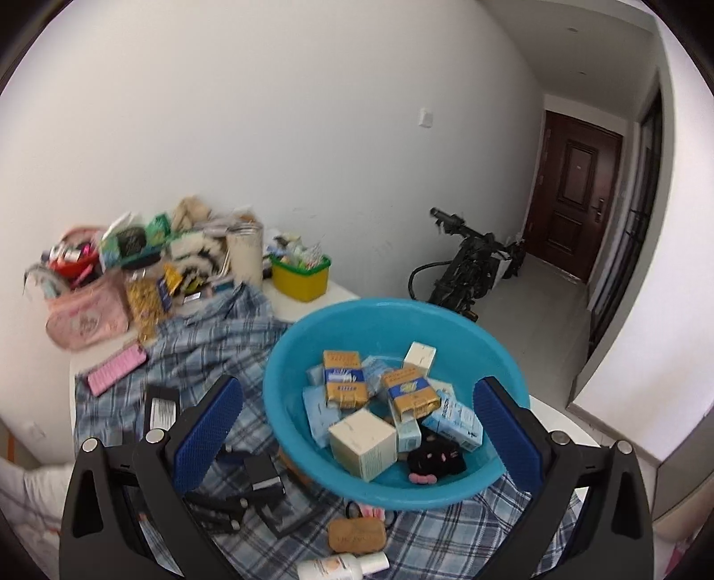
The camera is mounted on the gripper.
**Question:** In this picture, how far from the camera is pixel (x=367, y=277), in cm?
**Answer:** 137.8 cm

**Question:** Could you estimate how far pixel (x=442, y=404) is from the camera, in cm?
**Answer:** 33.1 cm

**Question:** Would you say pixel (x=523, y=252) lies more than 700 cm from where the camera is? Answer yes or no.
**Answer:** No

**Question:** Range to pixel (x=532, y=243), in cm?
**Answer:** 335.8 cm

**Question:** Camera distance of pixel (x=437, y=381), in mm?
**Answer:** 405 mm

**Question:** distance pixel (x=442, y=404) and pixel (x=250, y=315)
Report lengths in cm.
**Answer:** 40.6 cm

